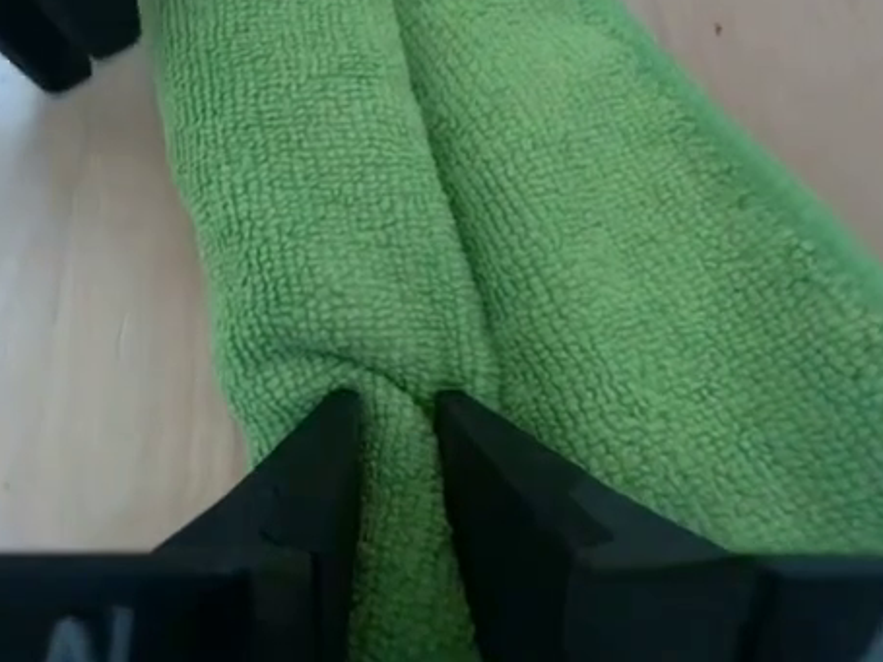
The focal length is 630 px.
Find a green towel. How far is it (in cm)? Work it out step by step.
Pixel: (499, 228)
Edges: (216, 332), (815, 201)
Apparent size = √((815 - 216)² + (332 - 201)²) = 613 px
Physical size ≈ 10.2 cm
Depth = focal length × physical size / apparent size = 630 × 10.2 / 613 = 10.5 cm
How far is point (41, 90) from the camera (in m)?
0.170
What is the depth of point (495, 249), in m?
0.113
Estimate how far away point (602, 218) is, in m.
0.111
